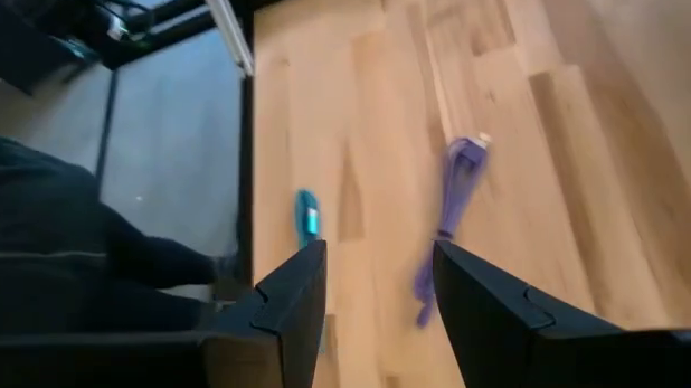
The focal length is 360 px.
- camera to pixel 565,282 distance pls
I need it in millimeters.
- about 296 mm
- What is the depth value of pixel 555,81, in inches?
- about 13.5 in
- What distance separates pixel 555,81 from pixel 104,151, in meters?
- about 2.202 m
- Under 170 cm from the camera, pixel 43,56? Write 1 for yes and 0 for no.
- 0
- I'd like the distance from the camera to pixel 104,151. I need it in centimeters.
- about 195.4 cm
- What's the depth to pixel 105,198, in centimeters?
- about 183.8 cm
